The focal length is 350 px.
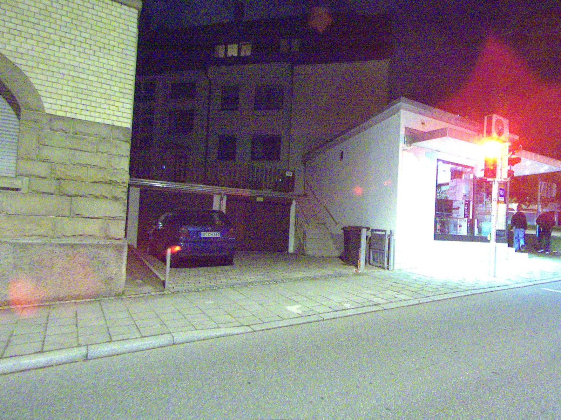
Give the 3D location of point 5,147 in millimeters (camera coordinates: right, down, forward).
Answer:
(-3995, -877, 5038)

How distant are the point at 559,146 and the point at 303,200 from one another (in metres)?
13.7

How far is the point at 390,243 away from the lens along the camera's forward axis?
886cm

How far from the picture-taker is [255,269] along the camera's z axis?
8.11 metres

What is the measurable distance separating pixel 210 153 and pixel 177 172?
22.7ft

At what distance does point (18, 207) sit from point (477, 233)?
1149 centimetres

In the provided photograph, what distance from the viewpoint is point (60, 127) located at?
17.1 feet

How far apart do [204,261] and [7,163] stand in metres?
4.71

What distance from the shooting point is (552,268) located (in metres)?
9.49

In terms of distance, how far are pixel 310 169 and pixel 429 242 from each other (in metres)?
7.27

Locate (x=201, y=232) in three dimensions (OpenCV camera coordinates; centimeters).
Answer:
(-184, 51, 809)

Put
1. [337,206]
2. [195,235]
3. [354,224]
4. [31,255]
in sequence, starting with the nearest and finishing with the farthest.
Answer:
[31,255] < [195,235] < [354,224] < [337,206]

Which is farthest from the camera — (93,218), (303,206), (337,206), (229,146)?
(229,146)

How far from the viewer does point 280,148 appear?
60.0 feet

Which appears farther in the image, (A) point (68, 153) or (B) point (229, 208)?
(B) point (229, 208)

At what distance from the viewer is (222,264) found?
8.57 metres

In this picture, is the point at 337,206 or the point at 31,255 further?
the point at 337,206

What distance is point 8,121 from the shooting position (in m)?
5.06

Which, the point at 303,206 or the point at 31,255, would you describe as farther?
the point at 303,206

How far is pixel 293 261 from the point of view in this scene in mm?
9495

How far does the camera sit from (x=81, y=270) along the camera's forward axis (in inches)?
208

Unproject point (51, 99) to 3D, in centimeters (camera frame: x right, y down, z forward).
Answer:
(-340, -157, 514)

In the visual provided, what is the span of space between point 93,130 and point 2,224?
5.88 ft
